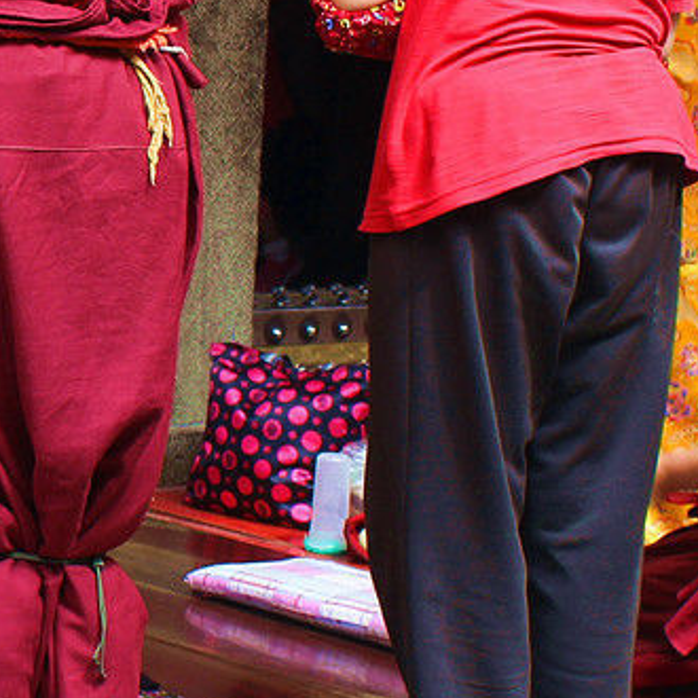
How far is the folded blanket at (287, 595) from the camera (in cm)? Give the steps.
Edge pixels: (188, 572), (387, 630)
Real size ~ 38.6 cm
Apparent size = sqrt((387 - 188)**2 + (630 - 572)**2) = 207 px
Focal length ~ 2750 px
Depth = focal length * real size / apparent size = 2750 * 38.6 / 207 = 512.8 cm
